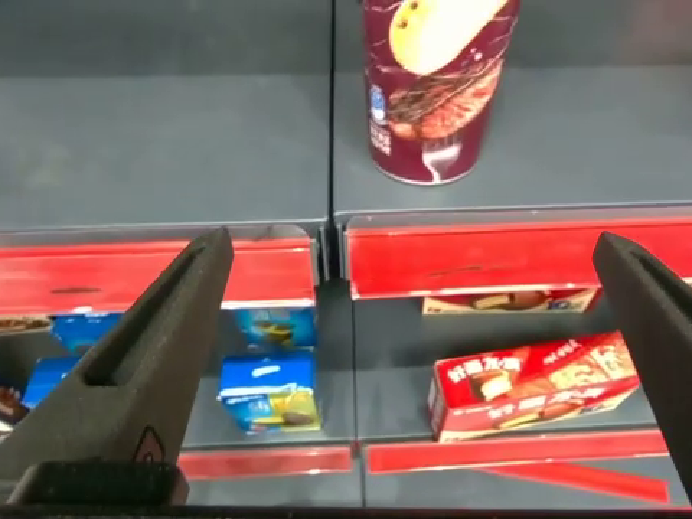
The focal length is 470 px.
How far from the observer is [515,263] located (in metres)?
0.235

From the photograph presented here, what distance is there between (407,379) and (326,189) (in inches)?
14.82

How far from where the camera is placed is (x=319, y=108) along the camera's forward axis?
0.983ft

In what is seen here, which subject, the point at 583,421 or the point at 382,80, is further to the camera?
the point at 583,421

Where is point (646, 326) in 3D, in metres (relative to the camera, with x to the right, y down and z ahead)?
(0.065, 0.014, 0.095)

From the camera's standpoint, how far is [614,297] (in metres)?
0.109

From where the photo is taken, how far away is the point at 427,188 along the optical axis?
245mm

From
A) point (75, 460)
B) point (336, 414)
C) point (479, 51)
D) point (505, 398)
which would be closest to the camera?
point (75, 460)

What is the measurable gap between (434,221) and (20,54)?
13.10 inches

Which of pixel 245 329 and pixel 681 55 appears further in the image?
pixel 245 329

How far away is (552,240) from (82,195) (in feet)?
0.831

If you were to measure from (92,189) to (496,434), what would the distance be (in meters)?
0.472

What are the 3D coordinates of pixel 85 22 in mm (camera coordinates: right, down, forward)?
(-204, -187, 384)

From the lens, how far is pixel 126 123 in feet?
1.018

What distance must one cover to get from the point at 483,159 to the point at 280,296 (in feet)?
0.435

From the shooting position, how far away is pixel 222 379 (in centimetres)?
47.3

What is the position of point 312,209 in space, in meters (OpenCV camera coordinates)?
(-0.017, -0.026, 0.247)

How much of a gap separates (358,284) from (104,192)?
15.1cm

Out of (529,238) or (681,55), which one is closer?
(529,238)

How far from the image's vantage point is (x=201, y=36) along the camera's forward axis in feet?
1.204

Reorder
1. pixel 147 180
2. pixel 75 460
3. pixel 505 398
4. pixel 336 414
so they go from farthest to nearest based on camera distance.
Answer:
pixel 336 414
pixel 505 398
pixel 147 180
pixel 75 460

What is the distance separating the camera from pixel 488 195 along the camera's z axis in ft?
0.783

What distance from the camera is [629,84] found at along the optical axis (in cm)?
28.5
